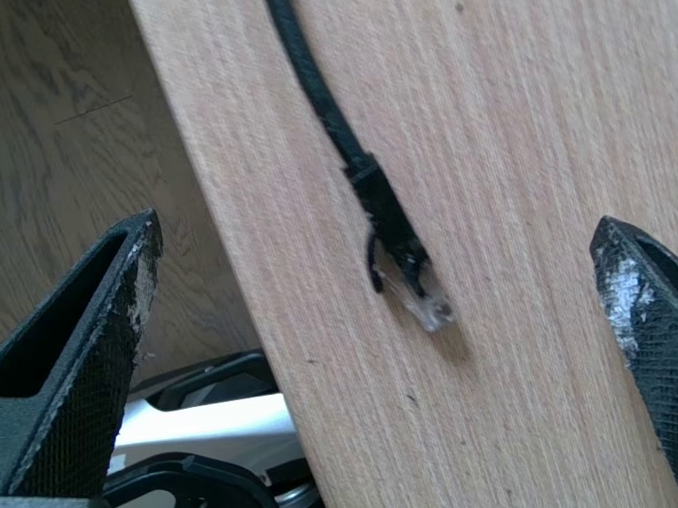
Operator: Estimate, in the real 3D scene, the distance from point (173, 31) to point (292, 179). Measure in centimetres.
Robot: They're about 4 cm apart.
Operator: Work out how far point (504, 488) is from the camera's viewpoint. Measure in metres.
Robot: 0.15 m from the camera.
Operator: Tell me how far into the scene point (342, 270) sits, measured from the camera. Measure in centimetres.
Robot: 14 cm.
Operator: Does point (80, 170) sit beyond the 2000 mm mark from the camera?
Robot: no
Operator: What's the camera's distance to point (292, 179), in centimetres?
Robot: Around 14 cm.
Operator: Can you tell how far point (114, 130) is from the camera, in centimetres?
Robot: Estimated at 77 cm.
